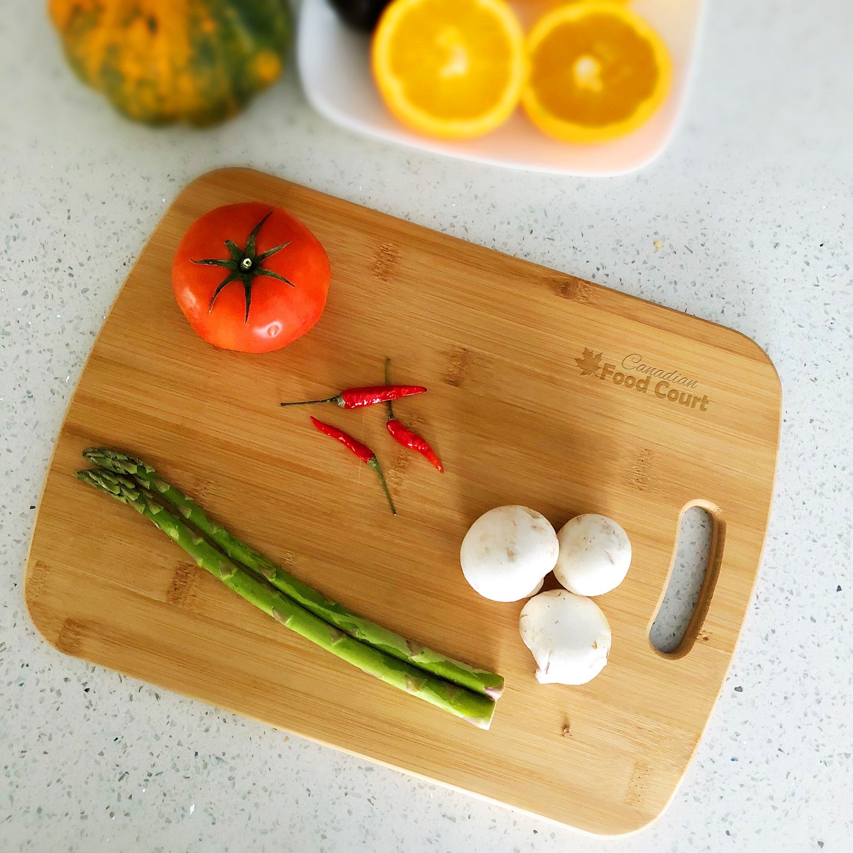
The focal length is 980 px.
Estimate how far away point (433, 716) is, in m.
0.490
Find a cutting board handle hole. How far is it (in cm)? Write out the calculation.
Location: (688, 581)
Endpoints: (669, 656), (707, 503)
Size in the image = sqrt((707 - 669)**2 + (656 - 503)**2) = 158 px
Real size ~ 8.3 cm
Distance from the camera = focal length * real size / size in the image = 980 * 8.3 / 158 = 51.5 cm
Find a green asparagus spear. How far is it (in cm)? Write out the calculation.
Location: (292, 610)
Endpoints: (80, 473), (486, 726)
Size in the image = sqrt((486 - 80)**2 + (726 - 473)**2) = 478 px
Real size ~ 23.3 cm
Distance from the camera = focal length * real size / size in the image = 980 * 23.3 / 478 = 47.8 cm
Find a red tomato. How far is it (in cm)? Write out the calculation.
Location: (250, 276)
Endpoints: (175, 256), (325, 298)
Size in the image = sqrt((325 - 175)**2 + (298 - 256)**2) = 156 px
Real size ~ 7.1 cm
Distance from the camera = focal length * real size / size in the image = 980 * 7.1 / 156 = 44.6 cm
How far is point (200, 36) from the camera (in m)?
0.273
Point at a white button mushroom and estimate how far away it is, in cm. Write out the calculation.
Location: (508, 553)
Endpoints: (472, 585), (547, 519)
Size in the image = sqrt((547 - 472)**2 + (585 - 519)**2) = 100 px
Real size ~ 4.7 cm
Distance from the camera = focal length * real size / size in the image = 980 * 4.7 / 100 = 46.1 cm
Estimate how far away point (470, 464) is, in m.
0.499
